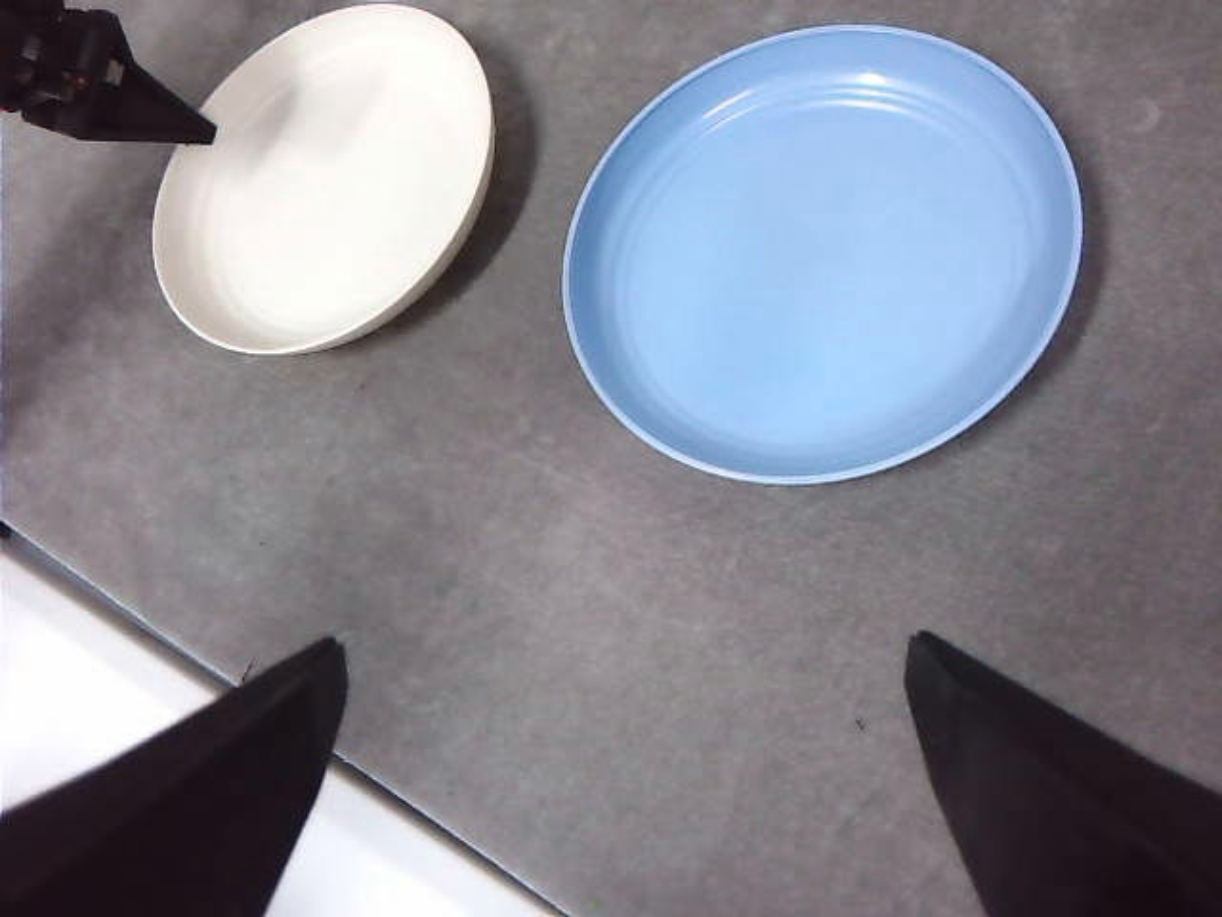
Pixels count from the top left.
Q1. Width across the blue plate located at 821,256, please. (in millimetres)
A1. 200 mm

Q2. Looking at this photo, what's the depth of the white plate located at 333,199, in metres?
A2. 0.458 m

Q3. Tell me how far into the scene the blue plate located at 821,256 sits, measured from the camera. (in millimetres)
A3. 360 mm

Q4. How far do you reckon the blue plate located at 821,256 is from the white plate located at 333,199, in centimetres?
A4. 26.1 cm

